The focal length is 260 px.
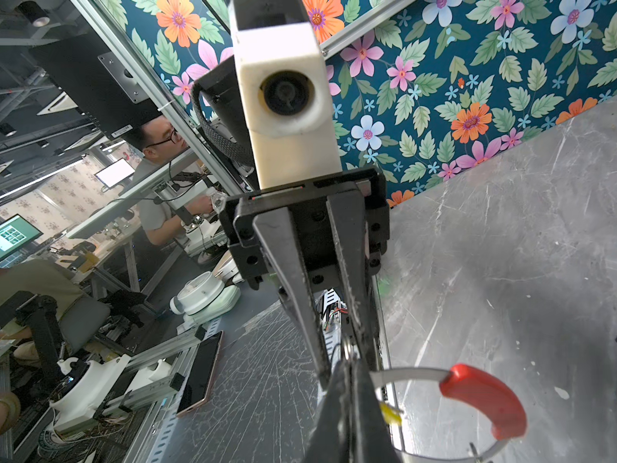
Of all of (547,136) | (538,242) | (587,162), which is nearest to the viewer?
(538,242)

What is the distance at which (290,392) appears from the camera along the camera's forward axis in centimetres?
46.5

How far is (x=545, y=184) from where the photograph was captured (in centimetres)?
43.5

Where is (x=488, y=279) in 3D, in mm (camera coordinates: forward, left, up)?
(384, -293, -73)

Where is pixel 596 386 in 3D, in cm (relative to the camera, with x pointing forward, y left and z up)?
(23.3, -30.4, -15.5)

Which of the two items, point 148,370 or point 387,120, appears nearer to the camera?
point 387,120

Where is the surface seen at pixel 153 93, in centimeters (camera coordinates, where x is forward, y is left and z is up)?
(65.5, 34.8, 29.9)

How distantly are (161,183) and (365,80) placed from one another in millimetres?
632

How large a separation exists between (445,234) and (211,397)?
0.571 meters

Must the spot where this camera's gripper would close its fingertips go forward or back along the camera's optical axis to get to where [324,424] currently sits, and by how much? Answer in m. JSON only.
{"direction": "back", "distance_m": 0.029}

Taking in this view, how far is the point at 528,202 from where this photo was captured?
0.432m

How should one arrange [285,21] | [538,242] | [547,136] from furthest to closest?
[547,136] → [538,242] → [285,21]

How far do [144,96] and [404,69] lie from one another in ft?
2.281

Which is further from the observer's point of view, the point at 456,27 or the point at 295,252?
the point at 456,27

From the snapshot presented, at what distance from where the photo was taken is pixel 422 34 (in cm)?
54.0

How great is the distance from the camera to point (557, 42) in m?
0.502

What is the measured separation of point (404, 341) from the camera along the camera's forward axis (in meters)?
0.404

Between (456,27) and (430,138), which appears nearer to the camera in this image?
(456,27)

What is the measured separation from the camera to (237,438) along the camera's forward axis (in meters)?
0.468

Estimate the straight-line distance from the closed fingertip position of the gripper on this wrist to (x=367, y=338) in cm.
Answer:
1.6

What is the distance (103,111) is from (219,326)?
0.592 m

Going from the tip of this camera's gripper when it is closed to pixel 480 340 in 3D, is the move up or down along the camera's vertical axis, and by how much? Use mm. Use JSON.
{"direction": "down", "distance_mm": 95}

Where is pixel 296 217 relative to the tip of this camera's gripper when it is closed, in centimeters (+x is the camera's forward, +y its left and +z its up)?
(5.5, 2.0, 5.5)

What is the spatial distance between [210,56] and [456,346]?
0.731 metres

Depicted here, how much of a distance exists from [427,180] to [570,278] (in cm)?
45.3

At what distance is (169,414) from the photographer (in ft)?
2.021

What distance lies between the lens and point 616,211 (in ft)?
1.067
